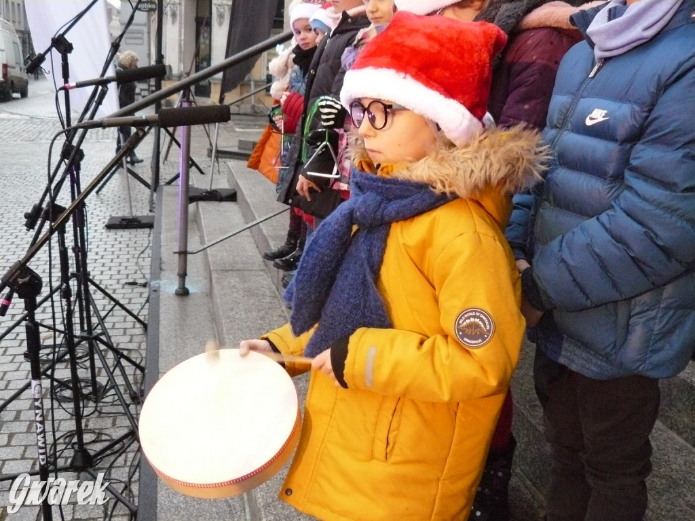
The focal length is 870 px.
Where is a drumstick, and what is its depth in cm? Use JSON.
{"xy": [270, 354], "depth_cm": 151.3}
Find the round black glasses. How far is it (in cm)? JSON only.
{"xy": [373, 112], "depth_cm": 141.0}
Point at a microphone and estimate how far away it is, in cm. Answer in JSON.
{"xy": [166, 117], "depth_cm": 163.9}
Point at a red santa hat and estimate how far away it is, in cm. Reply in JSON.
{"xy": [429, 70], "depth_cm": 136.4}
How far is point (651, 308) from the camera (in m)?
1.391
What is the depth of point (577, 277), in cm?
137.4
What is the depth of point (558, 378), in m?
1.592
